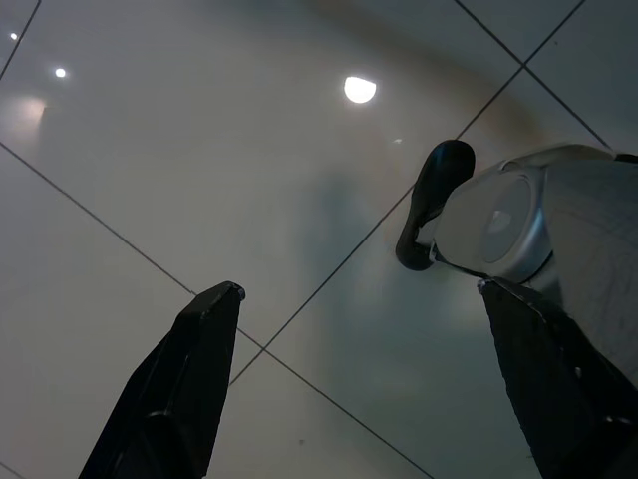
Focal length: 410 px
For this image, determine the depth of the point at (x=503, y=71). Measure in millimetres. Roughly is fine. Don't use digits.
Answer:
five hundred fifty-three millimetres
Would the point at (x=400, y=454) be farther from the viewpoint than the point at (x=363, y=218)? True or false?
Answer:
true
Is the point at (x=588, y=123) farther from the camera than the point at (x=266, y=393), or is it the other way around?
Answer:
the point at (x=266, y=393)
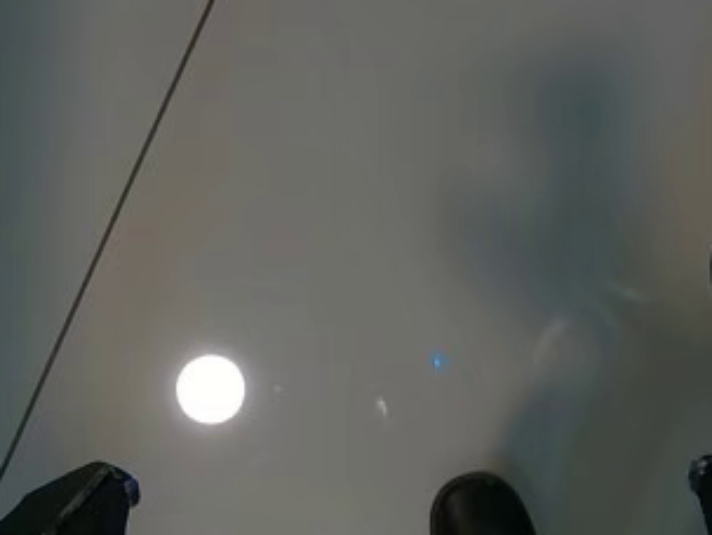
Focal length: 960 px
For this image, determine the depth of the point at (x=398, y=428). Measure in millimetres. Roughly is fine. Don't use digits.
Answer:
six hundred eighty-one millimetres
